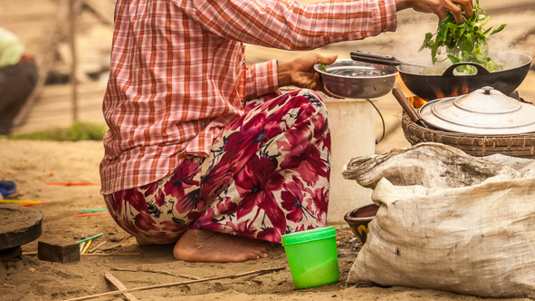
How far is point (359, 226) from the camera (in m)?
5.621
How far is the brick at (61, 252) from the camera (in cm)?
591.8
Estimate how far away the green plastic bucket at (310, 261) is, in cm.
536.7
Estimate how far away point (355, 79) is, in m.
6.379
